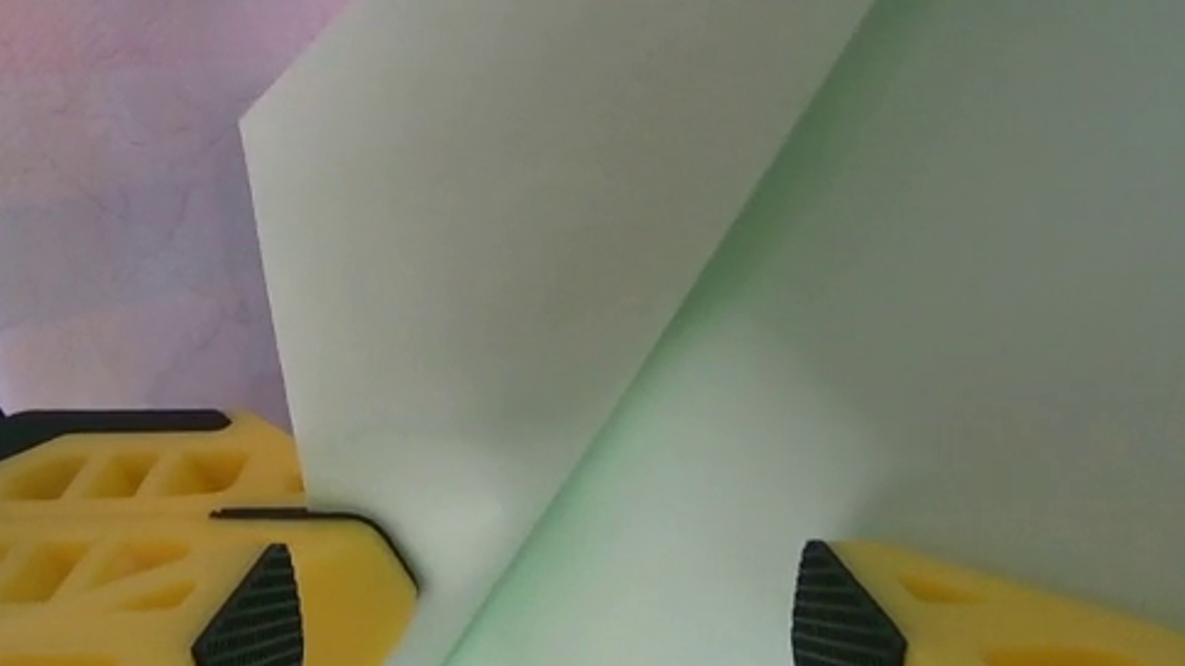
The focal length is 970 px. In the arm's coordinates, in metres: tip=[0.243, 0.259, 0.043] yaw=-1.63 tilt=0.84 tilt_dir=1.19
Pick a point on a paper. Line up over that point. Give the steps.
Paper: pixel (505, 165)
Spot straight below the gripper: (709, 497)
Offset right in the picture ≈ -0.024 m
Offset up in the picture ≈ 0.037 m
Picture right, in the arm's axes = (cos(yaw), sin(yaw)) = (cos(-1.63), sin(-1.63)) = (-0.059, -0.998)
Picture up, in the arm's axes = (-sin(yaw), cos(yaw)) = (0.998, -0.059)
Move = offset right × picture right + offset up × picture up = -0.024 × (-0.059, -0.998) + 0.037 × (0.998, -0.059) = (0.038, 0.022) m
Goal = tip + move = (0.243, 0.259) + (0.038, 0.022) = (0.281, 0.281) m
Length of the move = √(0.038² + 0.022²) = 0.044 m
Lined up to begin with (within 0.02 m)? 0.044 ≥ 0.02, so no
